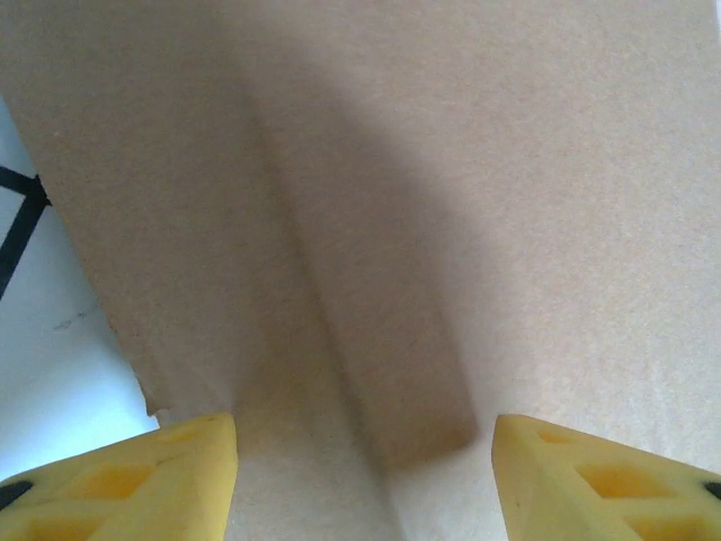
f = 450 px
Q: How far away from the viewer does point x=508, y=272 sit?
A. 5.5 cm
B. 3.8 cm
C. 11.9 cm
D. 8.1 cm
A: C
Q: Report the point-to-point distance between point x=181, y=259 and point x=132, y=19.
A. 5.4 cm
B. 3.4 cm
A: A
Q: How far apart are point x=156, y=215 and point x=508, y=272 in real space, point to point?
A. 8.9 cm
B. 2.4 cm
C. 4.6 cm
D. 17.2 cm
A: A
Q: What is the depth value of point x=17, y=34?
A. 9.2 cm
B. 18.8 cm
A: A
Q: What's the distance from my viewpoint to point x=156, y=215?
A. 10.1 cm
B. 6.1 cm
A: A
